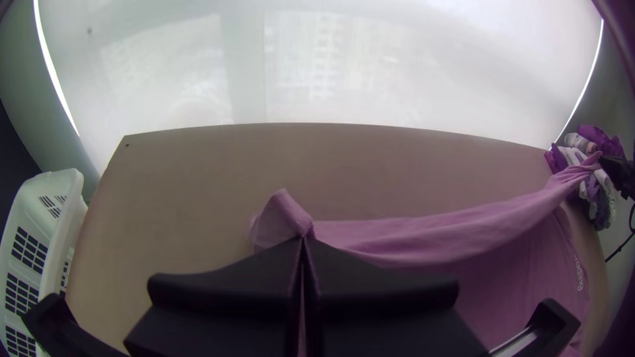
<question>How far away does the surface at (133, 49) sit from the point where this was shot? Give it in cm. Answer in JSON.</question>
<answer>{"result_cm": 29.6}</answer>
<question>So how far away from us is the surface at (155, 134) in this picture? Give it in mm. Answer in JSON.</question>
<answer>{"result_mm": 294}</answer>
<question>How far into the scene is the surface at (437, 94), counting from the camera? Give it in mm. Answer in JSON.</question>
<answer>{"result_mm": 429}</answer>
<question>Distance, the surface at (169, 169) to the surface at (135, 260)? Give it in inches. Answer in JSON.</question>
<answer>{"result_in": 4.8}</answer>
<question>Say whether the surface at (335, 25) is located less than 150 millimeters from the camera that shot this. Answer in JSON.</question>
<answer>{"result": false}</answer>
